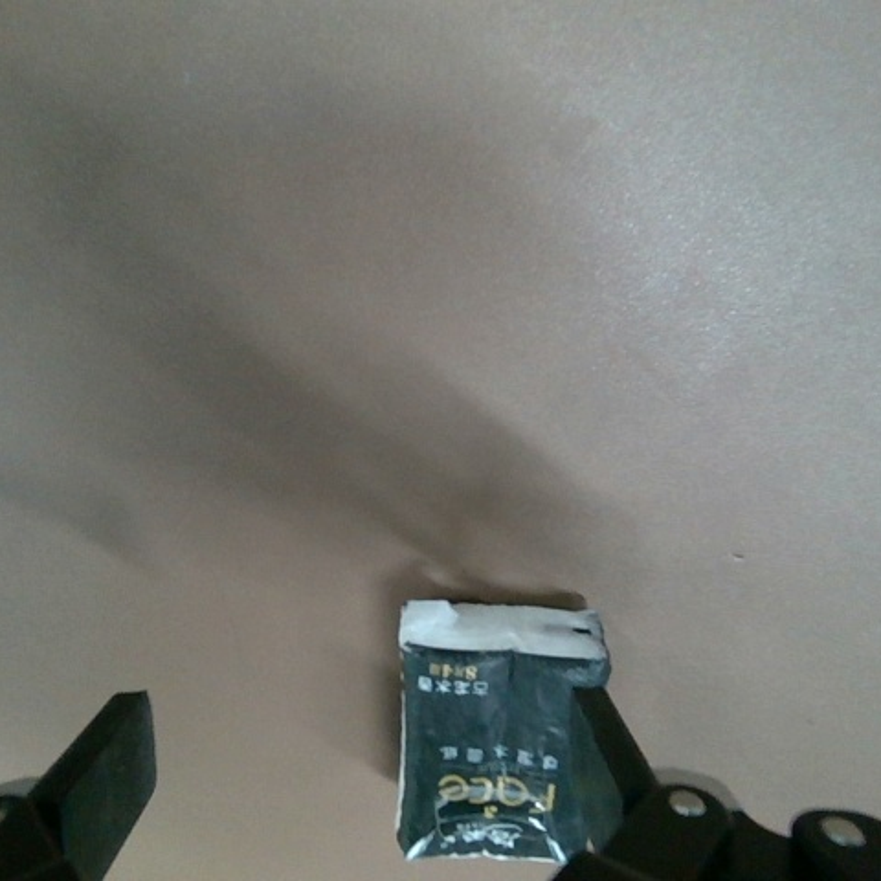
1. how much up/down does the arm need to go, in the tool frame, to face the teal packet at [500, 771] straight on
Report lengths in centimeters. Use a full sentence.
From the hand camera's perspective, the teal packet at [500, 771] is offset from the gripper centerline by 2.8 centimeters down.
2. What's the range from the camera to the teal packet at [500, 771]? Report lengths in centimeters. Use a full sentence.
The z-distance from the camera to the teal packet at [500, 771] is 18.4 centimeters.
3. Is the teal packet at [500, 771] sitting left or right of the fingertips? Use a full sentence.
For alignment with the teal packet at [500, 771], the direction of travel is right.
